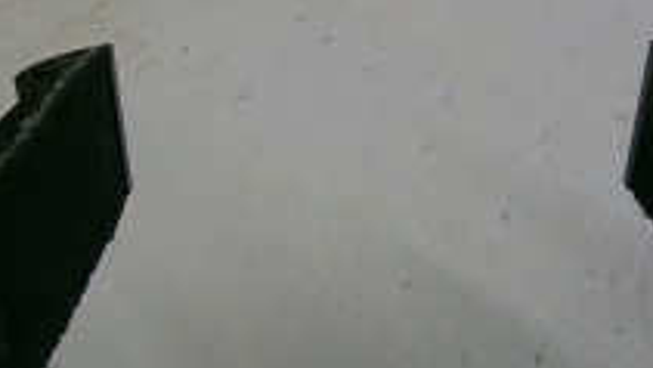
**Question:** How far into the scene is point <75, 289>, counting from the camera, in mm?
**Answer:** 92

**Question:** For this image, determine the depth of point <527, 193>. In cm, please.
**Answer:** 15.6

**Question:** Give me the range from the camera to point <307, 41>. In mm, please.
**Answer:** 203

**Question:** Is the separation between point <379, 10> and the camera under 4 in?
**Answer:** No

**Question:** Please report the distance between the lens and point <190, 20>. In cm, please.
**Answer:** 21.7

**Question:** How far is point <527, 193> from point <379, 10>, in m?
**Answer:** 0.083

